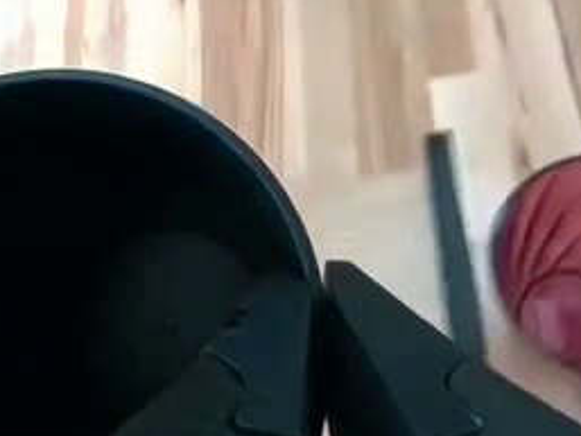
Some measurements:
The picture puts the point at 417,278 at a depth of 463 mm.
Looking through the camera, the point at 163,254 is about 149 mm away.
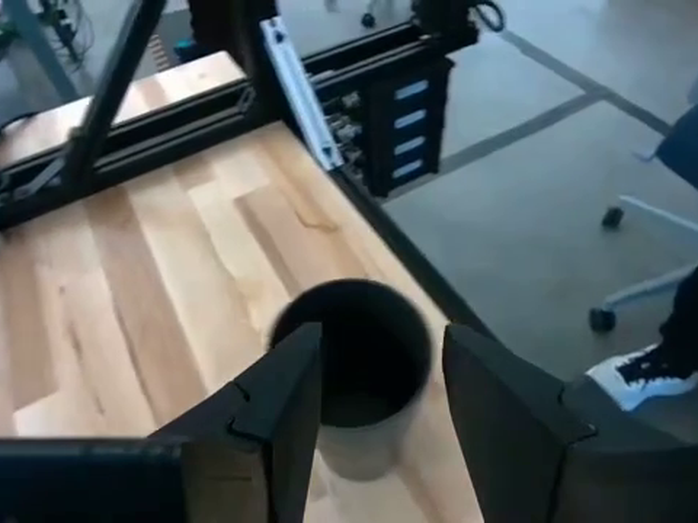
The picture puts the point at 484,53 at a depth of 2240 mm.
Looking through the camera, the point at 165,391 is about 345 mm away.
